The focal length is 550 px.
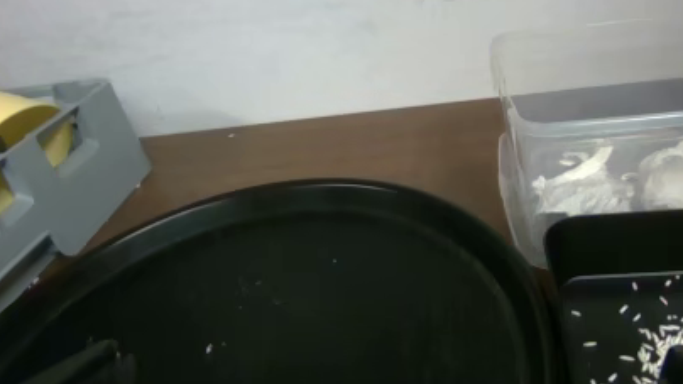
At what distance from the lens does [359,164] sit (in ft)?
1.741

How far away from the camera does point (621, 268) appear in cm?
33.0

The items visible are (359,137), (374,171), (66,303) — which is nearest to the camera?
(66,303)

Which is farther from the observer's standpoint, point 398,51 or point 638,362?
point 398,51

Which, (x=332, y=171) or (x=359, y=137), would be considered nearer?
(x=332, y=171)

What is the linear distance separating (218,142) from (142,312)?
0.919 ft

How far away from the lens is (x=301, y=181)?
0.475 metres

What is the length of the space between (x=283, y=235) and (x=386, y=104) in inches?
9.84

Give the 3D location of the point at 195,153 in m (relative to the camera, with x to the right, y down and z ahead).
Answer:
(-0.162, -0.044, 0.630)

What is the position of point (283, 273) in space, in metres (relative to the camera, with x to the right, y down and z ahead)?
(-0.041, 0.058, 0.405)

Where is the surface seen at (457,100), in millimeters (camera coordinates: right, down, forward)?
(133, -105, 615)

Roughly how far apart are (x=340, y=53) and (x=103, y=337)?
0.370 metres

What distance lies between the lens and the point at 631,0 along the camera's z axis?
1.720 feet

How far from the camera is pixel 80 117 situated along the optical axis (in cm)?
52.2

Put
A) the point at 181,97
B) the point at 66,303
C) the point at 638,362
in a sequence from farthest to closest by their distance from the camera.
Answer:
the point at 181,97
the point at 66,303
the point at 638,362

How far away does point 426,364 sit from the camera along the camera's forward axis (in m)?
0.307

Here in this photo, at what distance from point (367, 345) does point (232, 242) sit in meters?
0.168

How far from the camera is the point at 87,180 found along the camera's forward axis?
514mm

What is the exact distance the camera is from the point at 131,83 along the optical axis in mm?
667

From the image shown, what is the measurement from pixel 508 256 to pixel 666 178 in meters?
0.108

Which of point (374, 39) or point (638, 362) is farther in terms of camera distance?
point (374, 39)

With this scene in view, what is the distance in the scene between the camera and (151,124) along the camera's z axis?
694 mm

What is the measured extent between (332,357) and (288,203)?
0.176 m
